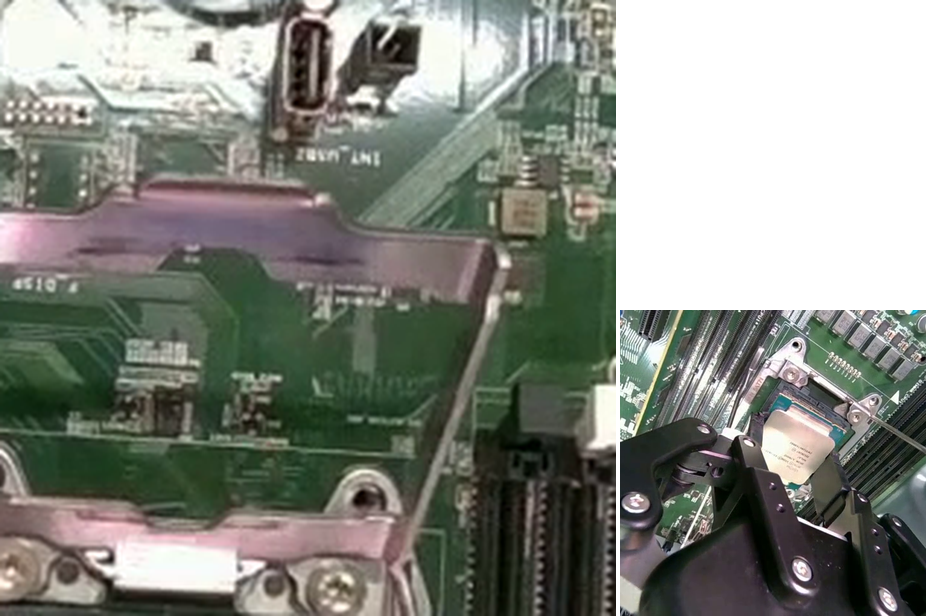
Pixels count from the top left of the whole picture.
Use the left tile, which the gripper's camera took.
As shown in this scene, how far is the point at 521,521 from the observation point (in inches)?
6.83

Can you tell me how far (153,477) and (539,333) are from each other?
0.061 m

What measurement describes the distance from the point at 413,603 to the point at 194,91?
8.2 cm

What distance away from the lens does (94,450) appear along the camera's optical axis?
0.168m

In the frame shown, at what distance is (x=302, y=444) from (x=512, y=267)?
4.2 centimetres

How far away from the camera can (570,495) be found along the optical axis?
174mm

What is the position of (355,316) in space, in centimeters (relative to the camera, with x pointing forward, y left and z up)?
(17.6, -0.6, -0.1)

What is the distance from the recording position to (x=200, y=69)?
0.576ft

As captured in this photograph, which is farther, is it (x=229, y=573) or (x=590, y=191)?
(x=590, y=191)

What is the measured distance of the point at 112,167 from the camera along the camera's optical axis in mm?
172

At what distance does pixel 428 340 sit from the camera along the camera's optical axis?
6.98 inches

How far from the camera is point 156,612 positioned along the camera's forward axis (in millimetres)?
159

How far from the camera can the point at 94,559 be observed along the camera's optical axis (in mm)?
160

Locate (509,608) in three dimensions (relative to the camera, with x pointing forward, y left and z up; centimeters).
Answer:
(17.3, -2.8, -4.3)
